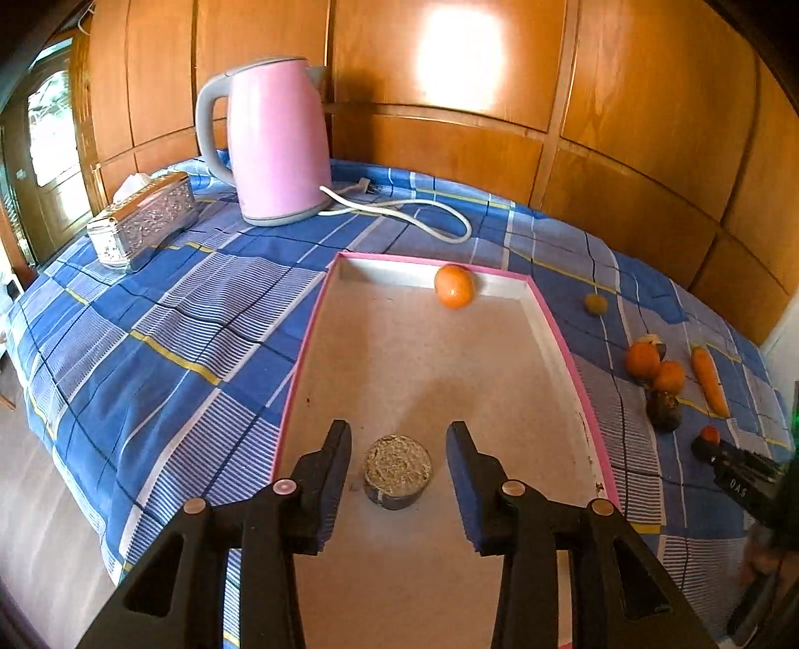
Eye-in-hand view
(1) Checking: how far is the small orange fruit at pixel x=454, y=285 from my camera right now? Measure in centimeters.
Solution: 25.9 centimeters
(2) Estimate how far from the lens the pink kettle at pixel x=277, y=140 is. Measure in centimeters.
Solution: 30.5 centimeters
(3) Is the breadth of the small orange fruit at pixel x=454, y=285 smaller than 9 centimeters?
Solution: yes
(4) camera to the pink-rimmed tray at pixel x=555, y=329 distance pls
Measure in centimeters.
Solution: 23.2 centimeters
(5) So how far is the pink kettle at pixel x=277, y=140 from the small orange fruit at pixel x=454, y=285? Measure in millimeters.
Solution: 297 millimeters
